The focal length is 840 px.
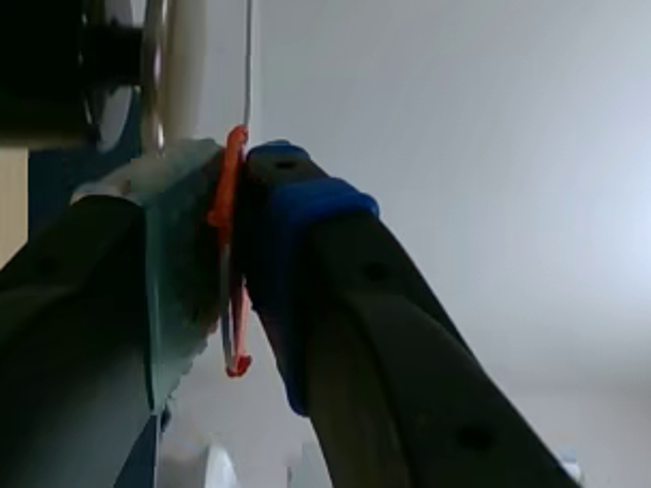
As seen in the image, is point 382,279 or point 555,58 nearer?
point 382,279

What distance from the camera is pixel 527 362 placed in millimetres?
2767

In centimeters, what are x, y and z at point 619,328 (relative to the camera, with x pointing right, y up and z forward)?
(87.6, -24.8, 254.1)

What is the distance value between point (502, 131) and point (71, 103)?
1660 mm

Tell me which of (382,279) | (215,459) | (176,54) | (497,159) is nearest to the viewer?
(382,279)

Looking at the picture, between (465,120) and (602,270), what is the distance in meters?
0.768

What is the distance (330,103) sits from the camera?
1.664 meters

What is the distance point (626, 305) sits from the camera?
240.0 cm

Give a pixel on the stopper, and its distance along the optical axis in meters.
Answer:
(35, 48), 0.138 meters

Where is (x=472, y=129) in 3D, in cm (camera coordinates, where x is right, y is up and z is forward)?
(30.4, 23.9, 173.1)

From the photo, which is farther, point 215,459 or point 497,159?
point 215,459

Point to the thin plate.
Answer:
(253, 31)

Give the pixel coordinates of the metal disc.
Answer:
(170, 41)

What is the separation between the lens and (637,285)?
2.309 meters

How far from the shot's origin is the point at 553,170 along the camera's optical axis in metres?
1.851

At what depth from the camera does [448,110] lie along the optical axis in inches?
65.94

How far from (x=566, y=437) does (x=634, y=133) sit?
1.543 meters

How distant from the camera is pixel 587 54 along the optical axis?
1.532m

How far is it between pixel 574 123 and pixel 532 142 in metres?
0.101

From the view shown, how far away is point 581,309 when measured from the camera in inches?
95.65
